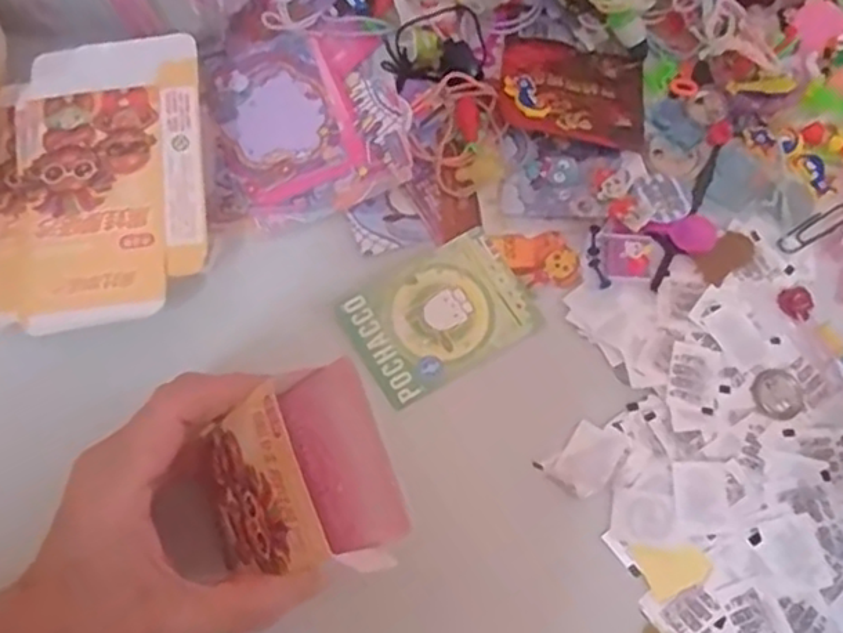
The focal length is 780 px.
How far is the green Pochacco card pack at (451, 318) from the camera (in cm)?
38.3
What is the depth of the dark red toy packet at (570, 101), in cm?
42.2
